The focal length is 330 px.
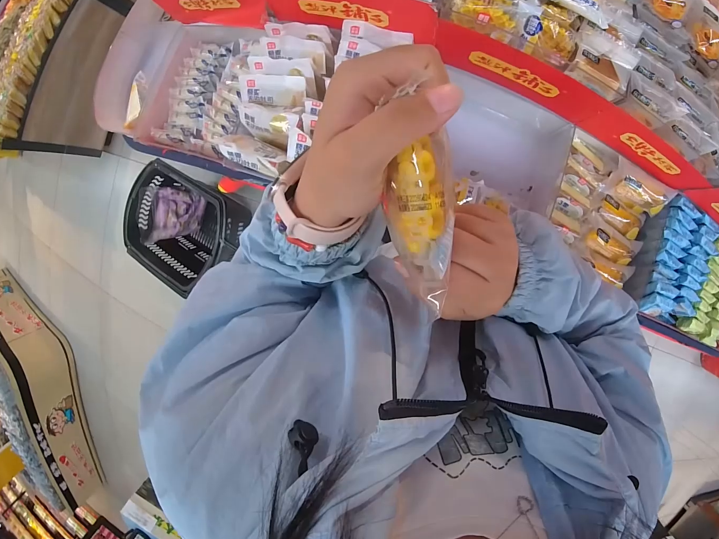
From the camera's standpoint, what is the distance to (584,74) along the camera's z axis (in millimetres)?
304

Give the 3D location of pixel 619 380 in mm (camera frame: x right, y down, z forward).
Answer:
(218, 97, 201)

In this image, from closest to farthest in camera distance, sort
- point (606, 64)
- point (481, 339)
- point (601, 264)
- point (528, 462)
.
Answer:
1. point (528, 462)
2. point (481, 339)
3. point (606, 64)
4. point (601, 264)

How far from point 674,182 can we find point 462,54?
0.49m

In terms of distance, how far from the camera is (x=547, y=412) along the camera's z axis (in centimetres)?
13.8

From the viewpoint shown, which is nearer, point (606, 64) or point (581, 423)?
point (581, 423)

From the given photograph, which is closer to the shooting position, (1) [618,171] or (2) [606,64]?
(2) [606,64]

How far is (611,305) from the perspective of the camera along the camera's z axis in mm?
262

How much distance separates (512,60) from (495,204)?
284 mm

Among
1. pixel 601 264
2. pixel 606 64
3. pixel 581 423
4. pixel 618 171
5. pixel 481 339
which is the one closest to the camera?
pixel 581 423

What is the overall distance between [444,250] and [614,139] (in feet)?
1.74

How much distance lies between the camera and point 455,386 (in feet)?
0.63

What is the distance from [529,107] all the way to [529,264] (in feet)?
1.65

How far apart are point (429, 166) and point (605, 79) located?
38.7cm

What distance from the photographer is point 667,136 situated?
313 mm

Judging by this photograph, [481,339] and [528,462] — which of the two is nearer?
[528,462]

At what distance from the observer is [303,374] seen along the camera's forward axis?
18.0cm

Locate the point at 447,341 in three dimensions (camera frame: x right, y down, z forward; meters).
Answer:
(0.063, 0.052, 0.227)

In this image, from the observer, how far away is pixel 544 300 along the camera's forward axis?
0.739 feet

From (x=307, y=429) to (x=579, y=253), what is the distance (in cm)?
62.4

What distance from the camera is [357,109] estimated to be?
13.3 cm

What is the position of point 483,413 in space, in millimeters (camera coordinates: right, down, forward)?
(80, 97, 192)

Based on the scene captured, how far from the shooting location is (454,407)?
16.6 cm
